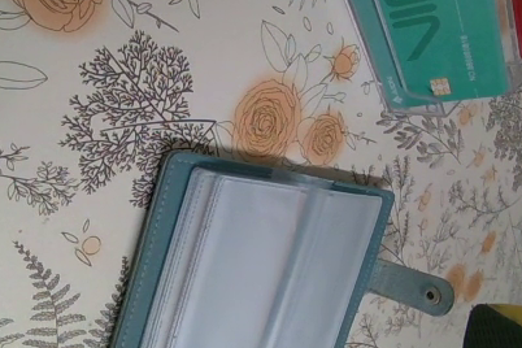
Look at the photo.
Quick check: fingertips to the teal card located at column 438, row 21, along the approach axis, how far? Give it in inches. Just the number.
6.1
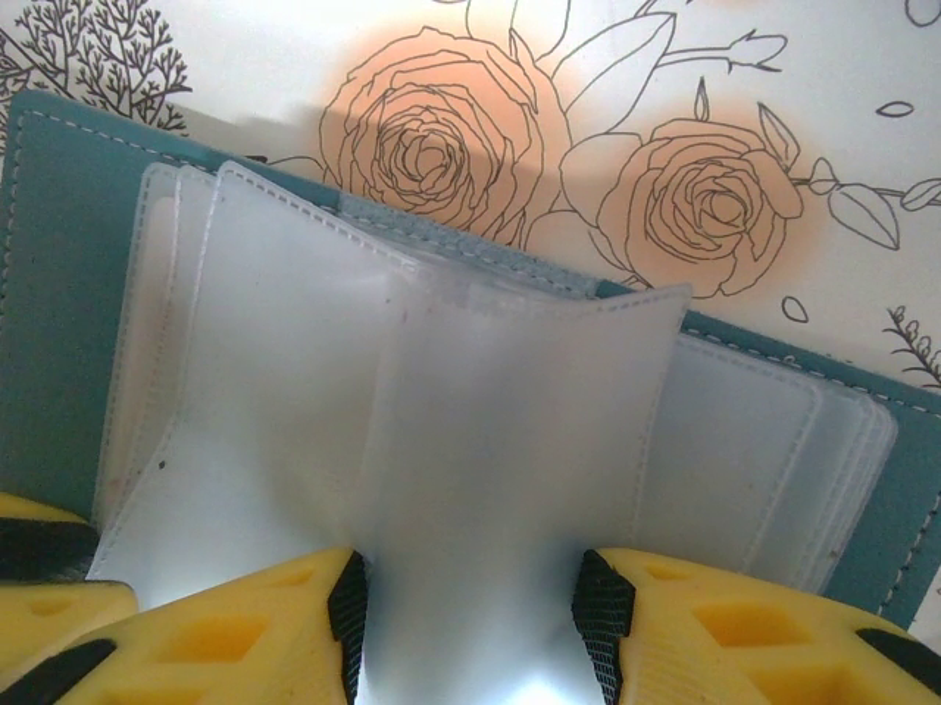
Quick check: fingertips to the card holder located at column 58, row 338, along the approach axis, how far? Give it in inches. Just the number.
0.9
